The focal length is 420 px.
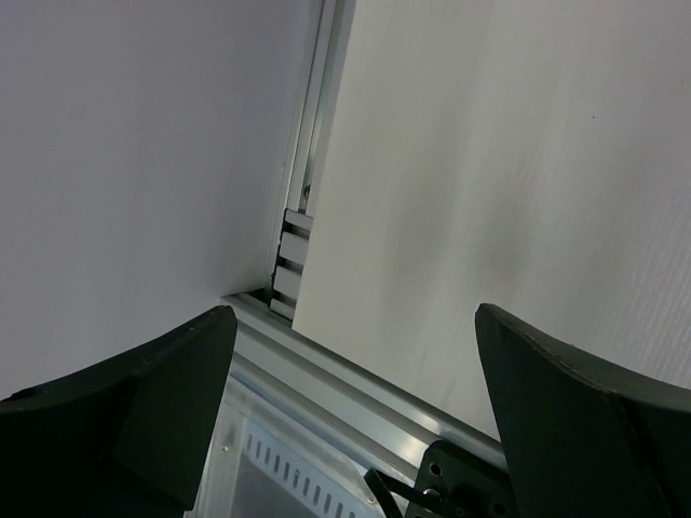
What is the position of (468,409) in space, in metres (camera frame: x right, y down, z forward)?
(0.070, 0.090, 0.252)

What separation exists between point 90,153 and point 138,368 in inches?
8.35

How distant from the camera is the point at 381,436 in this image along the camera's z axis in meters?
0.287

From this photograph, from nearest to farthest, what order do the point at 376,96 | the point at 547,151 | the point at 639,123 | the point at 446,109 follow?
the point at 639,123 < the point at 547,151 < the point at 446,109 < the point at 376,96

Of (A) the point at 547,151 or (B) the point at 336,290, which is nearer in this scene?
(A) the point at 547,151

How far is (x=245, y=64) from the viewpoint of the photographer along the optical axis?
31.1 centimetres

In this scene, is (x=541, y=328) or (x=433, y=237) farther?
(x=433, y=237)

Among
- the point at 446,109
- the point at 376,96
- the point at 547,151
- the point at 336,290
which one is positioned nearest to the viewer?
the point at 547,151

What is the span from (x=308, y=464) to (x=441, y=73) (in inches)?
11.47

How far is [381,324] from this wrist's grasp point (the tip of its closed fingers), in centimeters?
13.4

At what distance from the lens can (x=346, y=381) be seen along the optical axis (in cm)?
30.2

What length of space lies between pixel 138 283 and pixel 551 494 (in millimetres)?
292

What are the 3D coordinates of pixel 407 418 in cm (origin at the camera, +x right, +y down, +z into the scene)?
(3.7, 10.4, 27.7)

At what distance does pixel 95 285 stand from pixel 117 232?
1.50 inches

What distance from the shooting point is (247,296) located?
38.3 cm

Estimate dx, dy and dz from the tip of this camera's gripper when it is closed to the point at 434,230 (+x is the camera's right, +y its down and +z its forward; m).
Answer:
(0.049, -0.037, 0.103)

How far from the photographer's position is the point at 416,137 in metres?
0.253

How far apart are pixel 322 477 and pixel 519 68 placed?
0.304 m

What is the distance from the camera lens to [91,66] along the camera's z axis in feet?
0.765

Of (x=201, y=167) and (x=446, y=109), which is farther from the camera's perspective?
(x=201, y=167)

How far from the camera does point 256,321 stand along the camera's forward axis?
1.144 feet

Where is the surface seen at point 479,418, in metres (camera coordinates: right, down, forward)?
(0.076, 0.094, 0.248)

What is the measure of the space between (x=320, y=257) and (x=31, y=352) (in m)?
0.191

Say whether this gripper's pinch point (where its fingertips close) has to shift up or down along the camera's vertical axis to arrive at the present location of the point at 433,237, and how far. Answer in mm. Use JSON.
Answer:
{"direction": "up", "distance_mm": 32}

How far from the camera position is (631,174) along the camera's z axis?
0.636 feet

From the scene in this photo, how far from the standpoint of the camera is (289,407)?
0.333 meters

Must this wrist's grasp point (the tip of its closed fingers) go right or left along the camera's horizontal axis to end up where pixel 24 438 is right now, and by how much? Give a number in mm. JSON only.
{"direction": "left", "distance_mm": 45}
